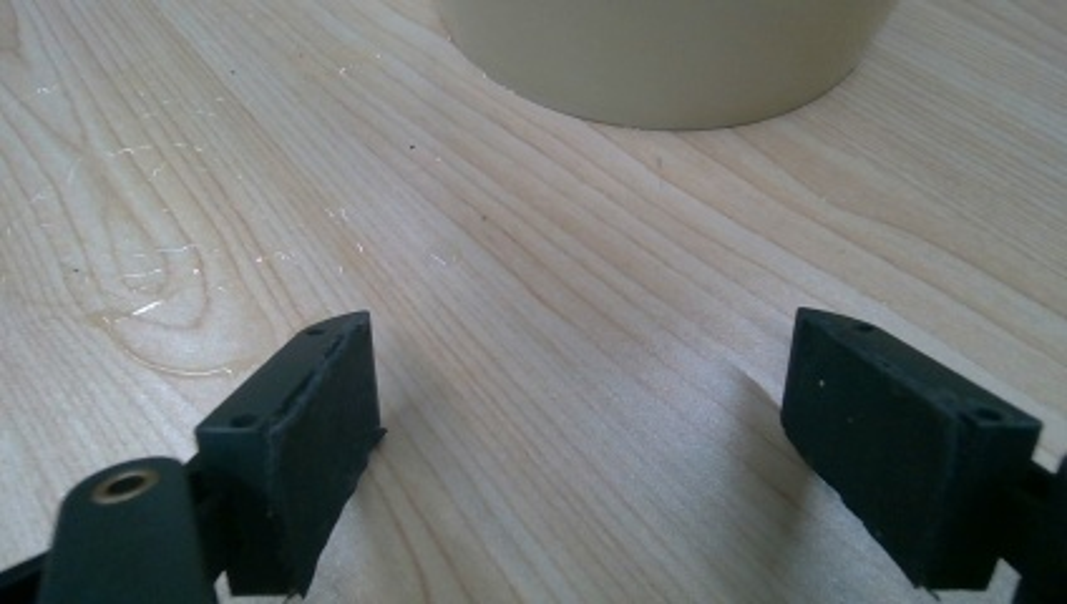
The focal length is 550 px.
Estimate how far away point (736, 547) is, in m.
0.09
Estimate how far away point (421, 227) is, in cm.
12.5
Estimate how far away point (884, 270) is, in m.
0.12
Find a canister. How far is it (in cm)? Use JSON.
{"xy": [668, 59], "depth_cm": 12.1}
